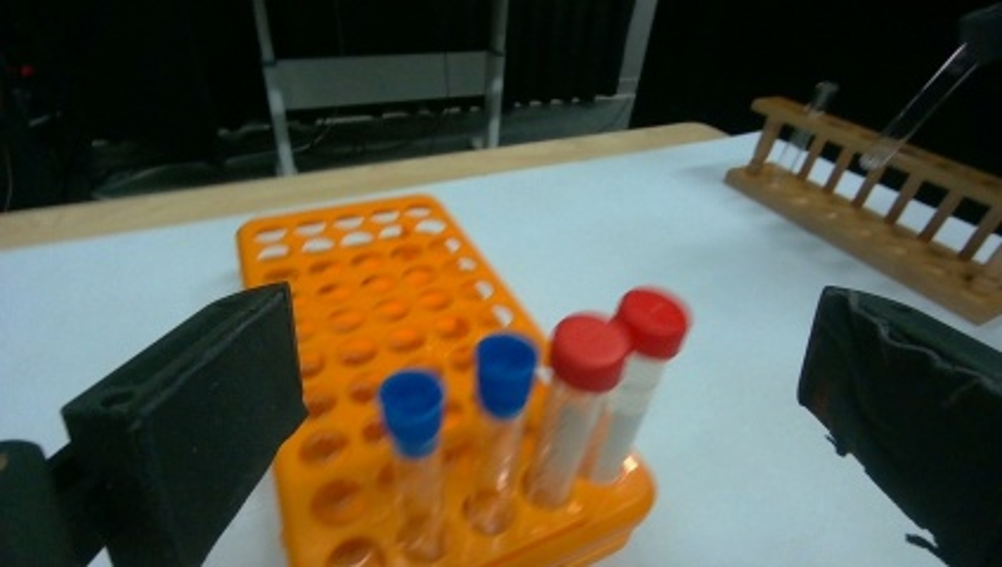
viewer distance to the blue cap at 412,395 - 5.0 in
the blue cap at 412,395 / the test tube at 589,346 distance - 1.8 in
the blue cap at 412,395 length - 0.8 in
spatial distance the wooden rack at 955,277 to the orange rack at 402,296 - 16.3 in
breadth of the blue cap at 412,395 - 0.5 in
the orange rack at 402,296 depth (from camera) - 10.1 in
